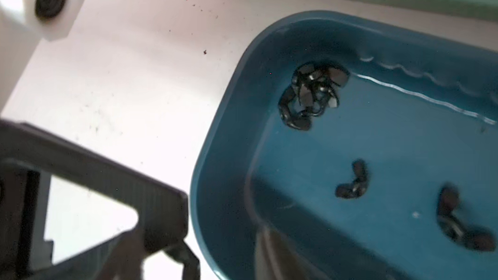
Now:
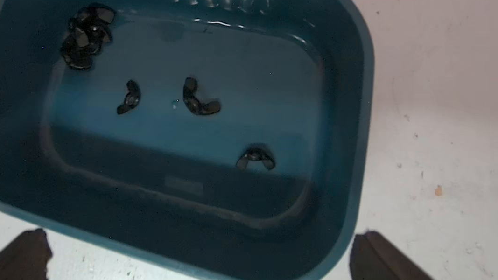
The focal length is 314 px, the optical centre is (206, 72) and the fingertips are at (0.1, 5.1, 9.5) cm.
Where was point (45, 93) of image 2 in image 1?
[257, 143]
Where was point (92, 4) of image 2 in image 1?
[324, 61]
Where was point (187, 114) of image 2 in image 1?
[437, 233]
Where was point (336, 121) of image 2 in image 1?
out of view
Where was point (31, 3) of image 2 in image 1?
[269, 57]
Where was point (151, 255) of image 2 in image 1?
out of view
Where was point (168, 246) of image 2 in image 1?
out of view
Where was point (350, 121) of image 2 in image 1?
out of view
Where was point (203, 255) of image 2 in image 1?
out of view
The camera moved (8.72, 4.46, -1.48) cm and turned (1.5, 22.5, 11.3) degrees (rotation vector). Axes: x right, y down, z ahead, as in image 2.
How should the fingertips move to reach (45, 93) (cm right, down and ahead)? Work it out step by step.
Same point in image 1: (257, 143)
Lens distortion: small
With the camera's turn undone = (257, 143) rotated by (-1.5, -22.5, -11.3) degrees = (147, 153)
Shift in x = 147 - 45 = 102 px
Pixels from centre = 147 - 206 = -59 px
Depth = (focal length * move right - pixels from centre * move ahead) / shift = (314 * 8.72 - (-59) * (-1.48)) / 102 = (2738.08 - 87.32) / 102 = 2650.76 / 102 = 26.0 cm
Right of the camera = (x - centre x) * depth / focal length = (45 - 206) * 26.0 / 314 = -13.3 cm
Down from the camera = (y - centre y) * depth / focal length = (93 - 72) * 26.0 / 314 = 1.7 cm
From the fingertips = (right, down, depth) - fingertips = (-13.3, 1.7, 26.0) - (0.1, 5.1, 9.5) = (-13.4, -3.4, 16.5) cm
Would closing now pinch that exact spot? no
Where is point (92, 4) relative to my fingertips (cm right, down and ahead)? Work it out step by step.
Same point in image 1: (324, 61)
Lens distortion: small
With the camera's turn undone = (324, 61) rotated by (-1.5, -22.5, -11.3) degrees = (193, 60)
Shift in x = 193 - 92 = 101 px
Pixels from centre = 193 - 206 = -13 px
Depth = (focal length * move right - pixels from centre * move ahead) / shift = (314 * 8.72 - (-13) * (-1.48)) / 101 = (2738.08 - 19.24) / 101 = 2718.84 / 101 = 26.9 cm
Right of the camera ≈ -9.7 cm
Down from the camera ≈ -5.4 cm
From the fingertips = (right, down, depth) - fingertips = (-9.7, -5.4, 26.9) - (0.1, 5.1, 9.5) = (-9.8, -10.5, 17.4) cm
Would closing now pinch that exact spot? no
